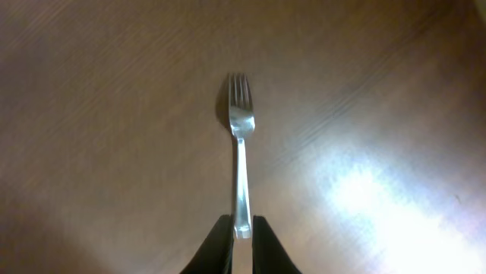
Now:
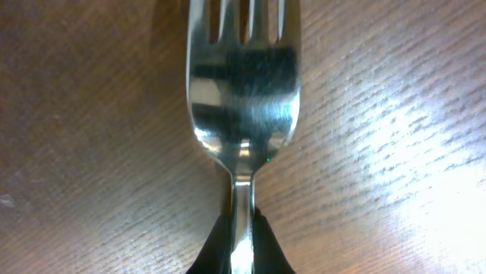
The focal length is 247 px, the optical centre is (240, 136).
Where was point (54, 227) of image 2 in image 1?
[180, 192]
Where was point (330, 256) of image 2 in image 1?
[277, 194]
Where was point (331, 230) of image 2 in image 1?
[275, 182]
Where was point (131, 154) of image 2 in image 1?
[211, 159]
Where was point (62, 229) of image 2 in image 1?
[183, 192]
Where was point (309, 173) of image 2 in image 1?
[264, 161]
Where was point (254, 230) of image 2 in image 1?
on the gripper
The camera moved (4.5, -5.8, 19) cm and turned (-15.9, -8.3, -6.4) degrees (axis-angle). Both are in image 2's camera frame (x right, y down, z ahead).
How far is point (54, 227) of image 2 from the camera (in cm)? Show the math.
Match in image 1: (180, 192)
Lens distortion: small
Without the rotation = (180, 192) rotated by (15.9, 8.3, 6.4) degrees = (216, 117)
Disparity in x = 216 - 54 = 162 px
Pixels from centre = 216 - 240 = -24 px
Depth = (focal length * move right - pixels from centre * move ahead) / disparity = (247 * 4.5 - (-24) * 19) / 162 = (1111.5 - (-456)) / 162 = 1567.5 / 162 = 9.7 cm
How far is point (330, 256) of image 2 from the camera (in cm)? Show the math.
Match in image 1: (277, 194)
Lens distortion: small
Without the rotation = (277, 194) rotated by (15.9, 8.3, 6.4) degrees = (310, 131)
Disparity in y = 131 - 256 = -125 px
Pixels from centre = 131 - 136 = -5 px
Depth = (focal length * move down - pixels from centre * move ahead) / disparity = (247 * (-5.8) - (-5) * 19) / (-125) = (-1432.6 - (-95)) / (-125) = -1337.6 / (-125) = 10.7 cm
